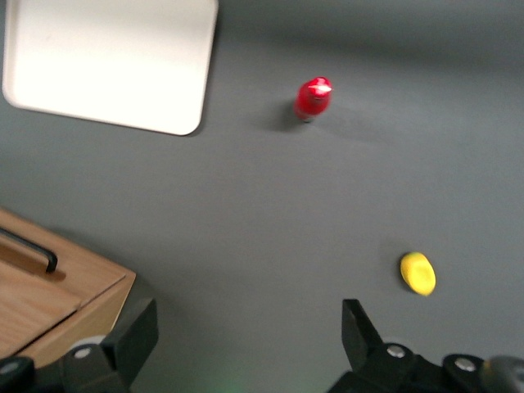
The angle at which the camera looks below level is 83 degrees.
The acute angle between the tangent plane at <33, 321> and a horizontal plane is 86 degrees.
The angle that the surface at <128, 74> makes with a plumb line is 90 degrees.
